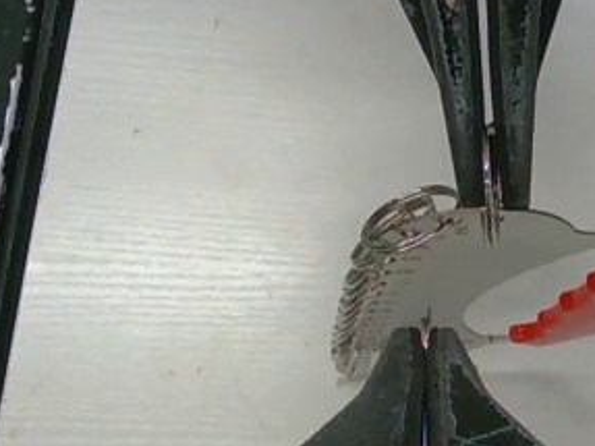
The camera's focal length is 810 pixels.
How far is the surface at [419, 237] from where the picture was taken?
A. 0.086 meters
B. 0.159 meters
B
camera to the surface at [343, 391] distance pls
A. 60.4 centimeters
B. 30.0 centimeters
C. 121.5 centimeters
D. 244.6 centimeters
B
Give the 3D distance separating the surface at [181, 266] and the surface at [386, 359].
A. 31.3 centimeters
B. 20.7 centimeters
B
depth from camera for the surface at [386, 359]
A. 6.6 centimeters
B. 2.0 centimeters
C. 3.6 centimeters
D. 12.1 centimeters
D
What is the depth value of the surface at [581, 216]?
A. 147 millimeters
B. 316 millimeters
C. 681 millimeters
B
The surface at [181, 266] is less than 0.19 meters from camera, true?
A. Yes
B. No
B
